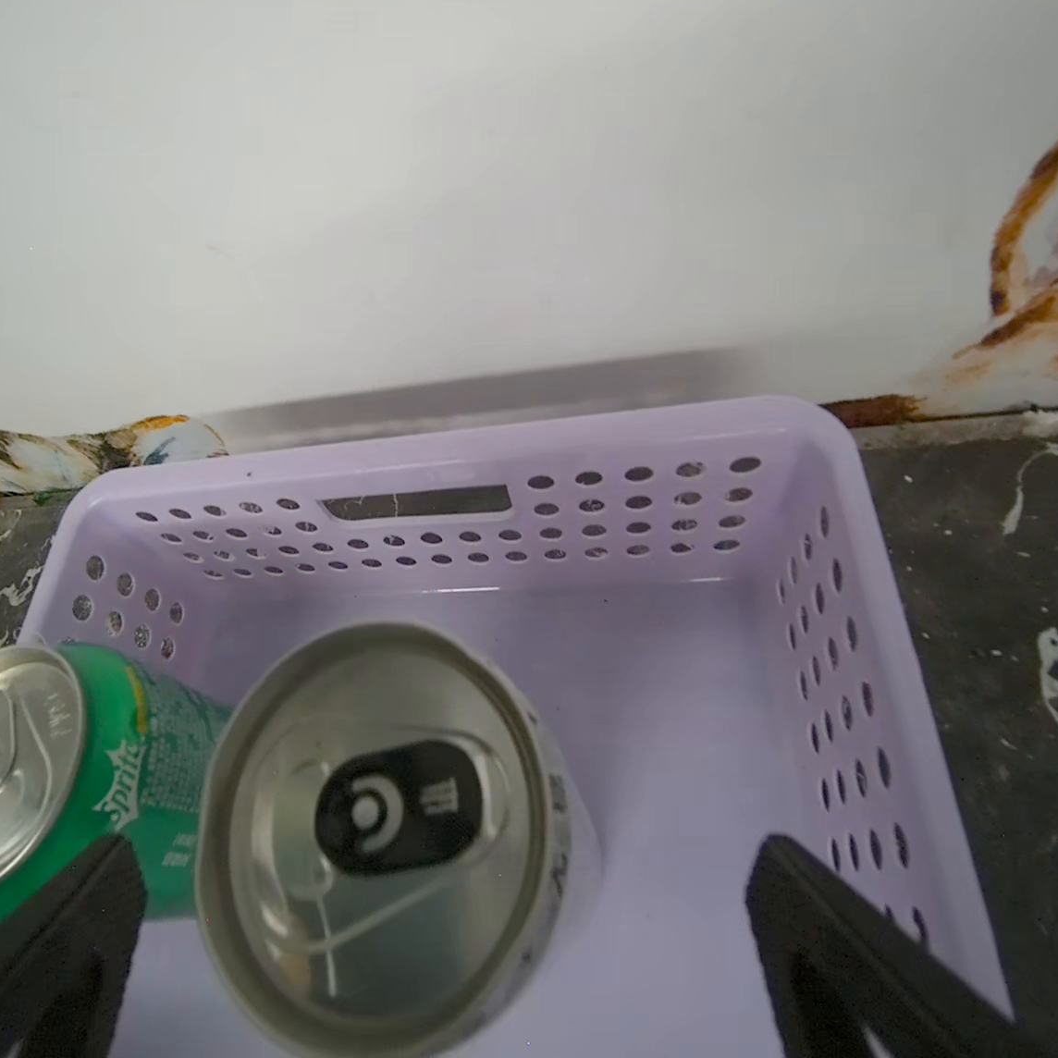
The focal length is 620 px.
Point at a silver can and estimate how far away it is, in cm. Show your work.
Location: (400, 855)
Opposite edges: (228, 726), (530, 975)
Size in the image = sqrt((530 - 228)^2 + (975 - 726)^2) = 391 px
Actual size: about 5.8 cm
Depth = focal length * actual size / size in the image = 620 * 5.8 / 391 = 9.2 cm
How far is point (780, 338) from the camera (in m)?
0.238
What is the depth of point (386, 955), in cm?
8.4
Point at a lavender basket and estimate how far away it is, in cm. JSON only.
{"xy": [653, 559], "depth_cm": 23.0}
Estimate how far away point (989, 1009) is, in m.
0.062
